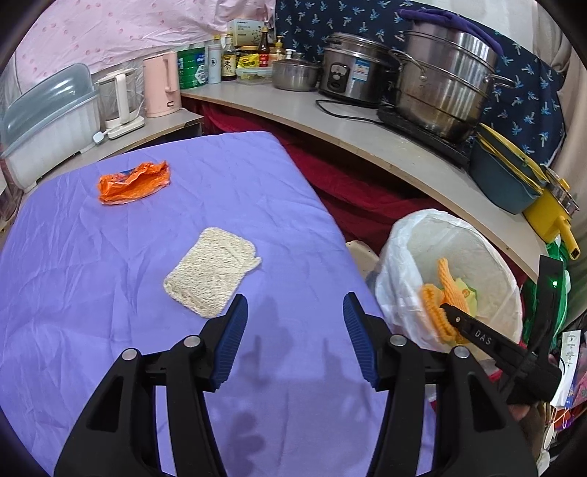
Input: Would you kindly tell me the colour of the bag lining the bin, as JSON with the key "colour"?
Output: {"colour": "white"}
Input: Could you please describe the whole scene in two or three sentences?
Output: This is a kitchen-like area with a large cloth-covered table that has a couple of crumpled items lying on it. Behind it, a counter along the wall holds metal pots, bottles and other kitchenware. At the right, a black gripper reaches toward a bin lined with a plastic bag.
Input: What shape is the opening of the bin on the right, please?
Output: The opening of the bin is round.
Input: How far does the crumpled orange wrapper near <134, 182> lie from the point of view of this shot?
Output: Around 273 millimeters.
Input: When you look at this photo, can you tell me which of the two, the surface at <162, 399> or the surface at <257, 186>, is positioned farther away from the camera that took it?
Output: It's the surface at <257, 186>.
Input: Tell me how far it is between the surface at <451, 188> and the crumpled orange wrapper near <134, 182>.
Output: Looks like 557 millimeters.
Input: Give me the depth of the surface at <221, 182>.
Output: Approximately 326 millimeters.
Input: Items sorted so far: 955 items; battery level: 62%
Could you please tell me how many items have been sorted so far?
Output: So far, 955 items have been sorted.
